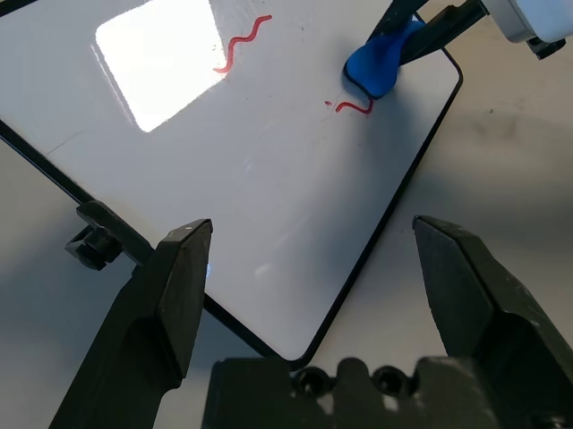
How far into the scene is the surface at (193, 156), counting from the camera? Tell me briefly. Depth: 3.5 in.
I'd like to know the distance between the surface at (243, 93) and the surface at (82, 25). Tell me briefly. Estimated: 1.6 in.
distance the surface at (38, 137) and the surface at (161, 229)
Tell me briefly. approx 1.2 in
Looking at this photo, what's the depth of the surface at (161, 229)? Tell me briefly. The surface at (161, 229) sits about 3.2 in away.
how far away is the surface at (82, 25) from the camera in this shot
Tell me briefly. 3.1 in or so.
